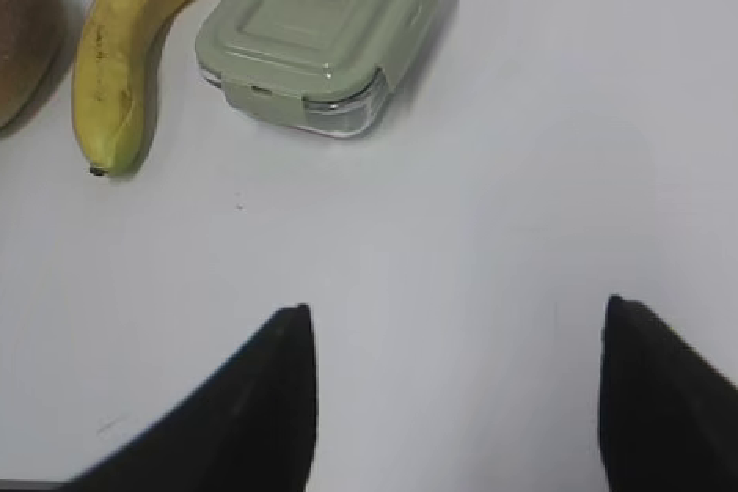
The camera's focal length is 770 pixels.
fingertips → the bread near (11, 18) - 41.3 cm
